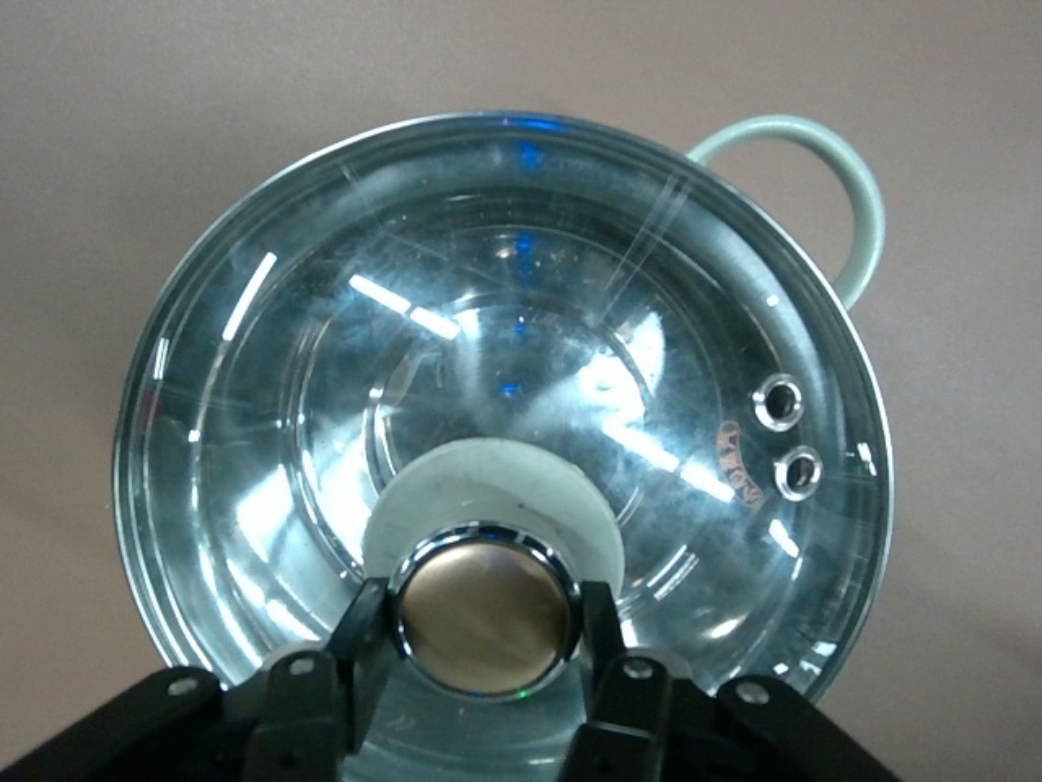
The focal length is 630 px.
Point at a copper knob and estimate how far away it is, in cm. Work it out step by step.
Pixel: (485, 606)
Opposite edges: (434, 555), (537, 683)
Size in pixels = √((537 − 434)² + (683 − 555)²) = 164 px
Physical size ≈ 4.0 cm
Distance = focal length × physical size ÷ size in pixels = 630 × 4.0 ÷ 164 = 15.4 cm
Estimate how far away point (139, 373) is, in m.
0.197
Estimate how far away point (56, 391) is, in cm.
32.7
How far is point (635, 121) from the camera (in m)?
0.298
